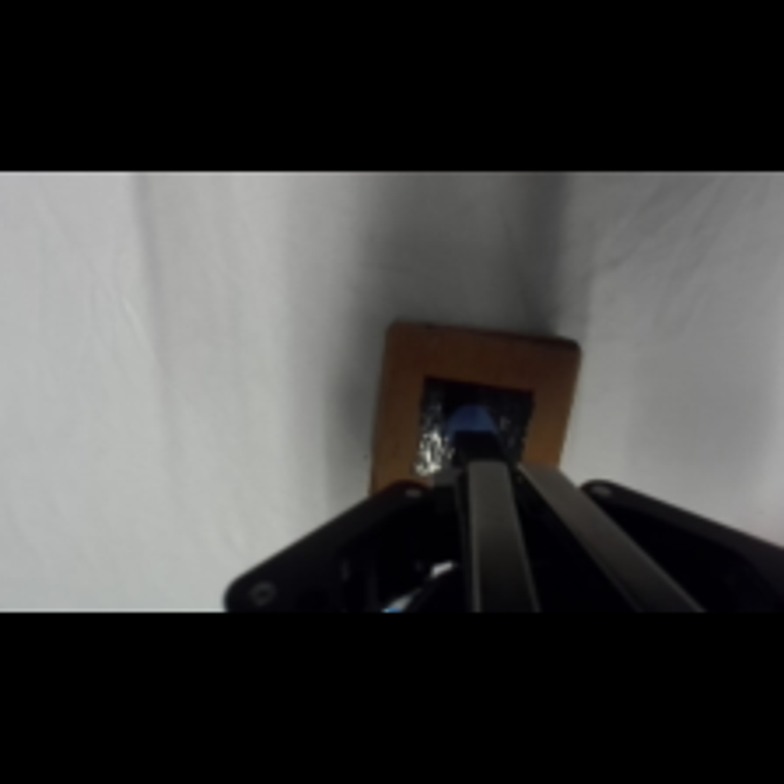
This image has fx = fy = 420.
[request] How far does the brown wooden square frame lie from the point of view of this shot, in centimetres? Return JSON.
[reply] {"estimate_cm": 19.0}
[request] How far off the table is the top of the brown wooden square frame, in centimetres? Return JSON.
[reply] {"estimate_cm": 3.8}
